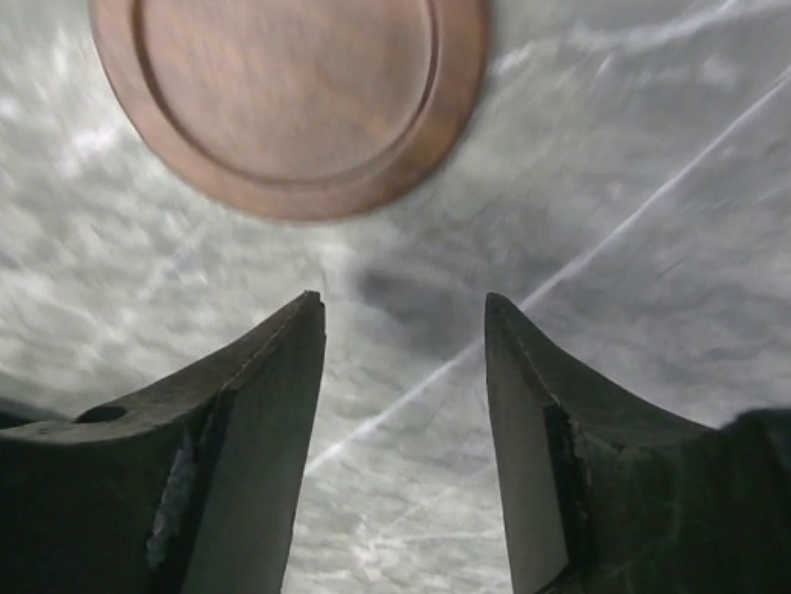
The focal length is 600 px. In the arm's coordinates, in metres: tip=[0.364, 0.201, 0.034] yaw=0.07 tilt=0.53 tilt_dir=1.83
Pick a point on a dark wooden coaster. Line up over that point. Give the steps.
Dark wooden coaster: at (291, 14)
Where the gripper would land: (410, 286)
Offset right in the image: about -0.024 m
Offset up in the image: about 0.069 m
Image right, in the arm's axes = (cos(yaw), sin(yaw)) = (cos(0.07), sin(0.07)) = (0.998, 0.070)
Image up, in the arm's axes = (-sin(yaw), cos(yaw)) = (-0.070, 0.998)
Move = offset right * image right + offset up * image up = -0.024 * (0.998, 0.070) + 0.069 * (-0.070, 0.998) = (-0.029, 0.067) m
Target = tip + move = (0.364, 0.201) + (-0.029, 0.067) = (0.335, 0.268) m
Distance to move = sqrt((-0.029)^2 + 0.067^2) = 0.073 m
Lined up to begin with (within 0.02 m)? 0.073 >= 0.02, so no
